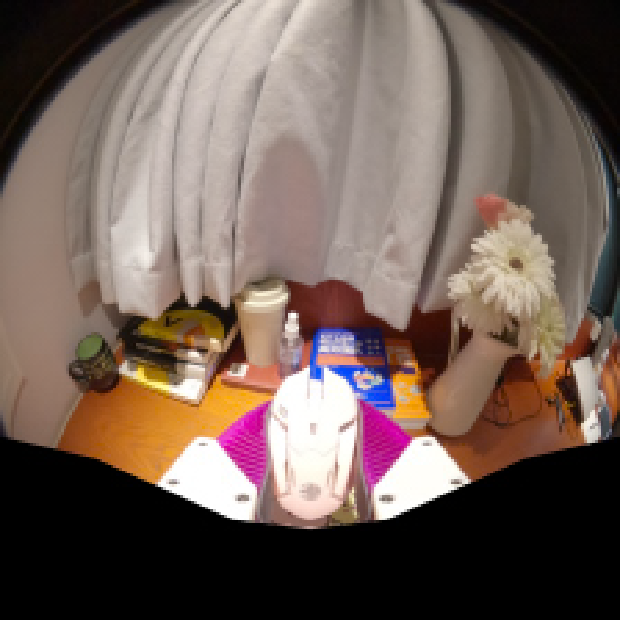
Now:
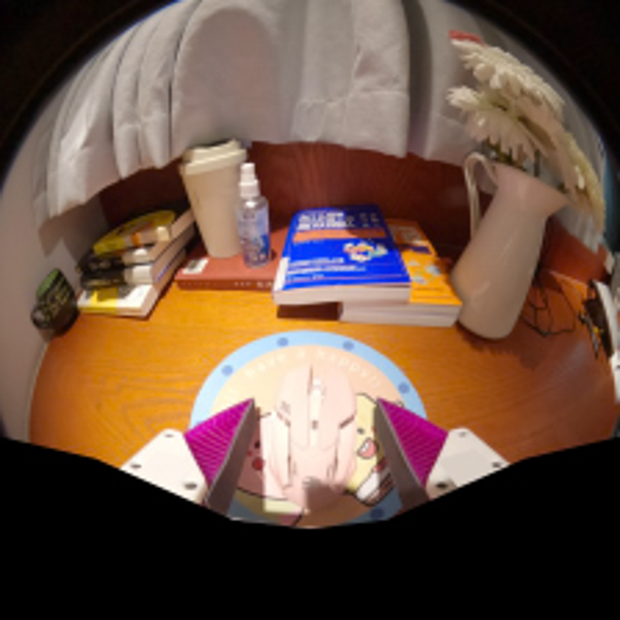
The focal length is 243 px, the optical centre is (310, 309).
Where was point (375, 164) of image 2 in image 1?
hidden
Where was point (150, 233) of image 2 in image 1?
[203, 341]
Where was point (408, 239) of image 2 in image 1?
[400, 360]
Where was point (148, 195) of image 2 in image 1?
hidden
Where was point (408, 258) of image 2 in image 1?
[397, 380]
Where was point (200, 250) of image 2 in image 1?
[240, 354]
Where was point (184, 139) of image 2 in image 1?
[243, 280]
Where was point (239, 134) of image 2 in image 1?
[284, 274]
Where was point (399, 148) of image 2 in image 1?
[404, 324]
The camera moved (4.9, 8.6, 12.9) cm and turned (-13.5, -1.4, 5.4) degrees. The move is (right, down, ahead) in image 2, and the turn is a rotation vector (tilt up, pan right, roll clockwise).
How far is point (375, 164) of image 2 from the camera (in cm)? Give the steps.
Match in image 1: hidden, so can't triangulate
Depth ~ 33.1 cm
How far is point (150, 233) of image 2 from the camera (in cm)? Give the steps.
Match in image 1: (203, 341)
Lens distortion: too large to triangulate
Depth ~ 27.2 cm
